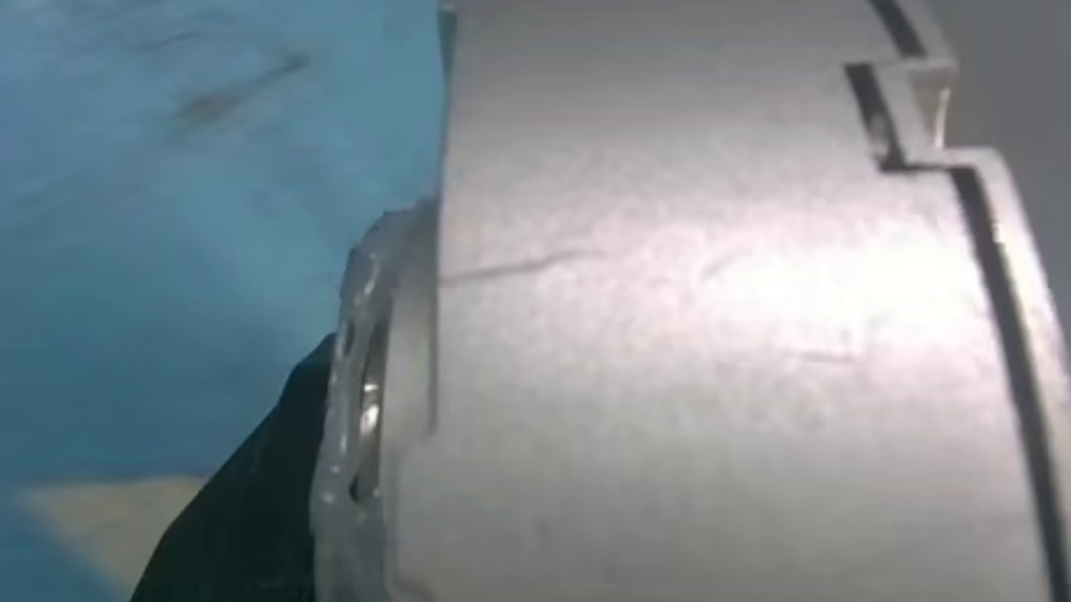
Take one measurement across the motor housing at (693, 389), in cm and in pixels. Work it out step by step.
Real span ~ 5.1 cm
Opposite edges: (328, 406), (1068, 372)
Span in pixels = sqrt((1068 - 328)**2 + (406 - 372)**2) = 741 px
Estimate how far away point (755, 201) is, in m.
0.063
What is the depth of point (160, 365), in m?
0.151
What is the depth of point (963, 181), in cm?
6.4
